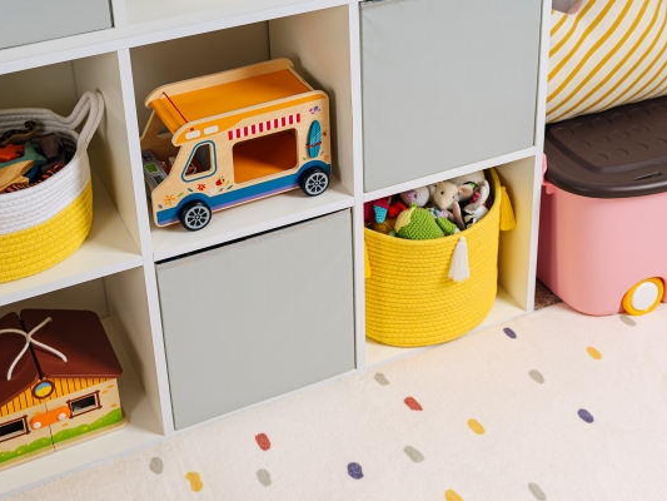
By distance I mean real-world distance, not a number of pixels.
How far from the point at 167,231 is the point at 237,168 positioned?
159 millimetres

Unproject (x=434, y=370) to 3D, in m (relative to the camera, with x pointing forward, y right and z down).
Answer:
(1.78, 0.18, 0.21)

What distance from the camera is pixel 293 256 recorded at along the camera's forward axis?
158cm

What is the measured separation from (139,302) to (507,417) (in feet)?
2.08

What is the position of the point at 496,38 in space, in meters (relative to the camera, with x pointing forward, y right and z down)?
(1.57, 0.26, -0.33)

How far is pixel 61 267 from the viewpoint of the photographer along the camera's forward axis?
1.46 metres

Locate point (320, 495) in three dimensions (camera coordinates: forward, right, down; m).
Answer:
(1.54, -0.02, 0.38)

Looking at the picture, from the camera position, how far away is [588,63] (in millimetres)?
1801

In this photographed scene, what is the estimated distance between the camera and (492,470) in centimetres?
157

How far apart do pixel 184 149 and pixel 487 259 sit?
63cm

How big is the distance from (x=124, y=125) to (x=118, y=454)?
566 millimetres

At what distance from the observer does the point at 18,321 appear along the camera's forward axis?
168 cm

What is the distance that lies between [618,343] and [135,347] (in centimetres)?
86

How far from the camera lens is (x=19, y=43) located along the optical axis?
124 centimetres

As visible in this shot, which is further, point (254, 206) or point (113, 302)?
point (113, 302)

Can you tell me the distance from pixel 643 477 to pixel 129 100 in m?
0.95

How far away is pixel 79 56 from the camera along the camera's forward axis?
128cm

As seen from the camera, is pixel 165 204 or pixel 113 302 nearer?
pixel 165 204

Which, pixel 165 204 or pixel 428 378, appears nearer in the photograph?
pixel 165 204

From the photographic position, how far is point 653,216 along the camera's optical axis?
1.77m

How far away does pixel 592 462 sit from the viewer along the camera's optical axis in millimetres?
1570
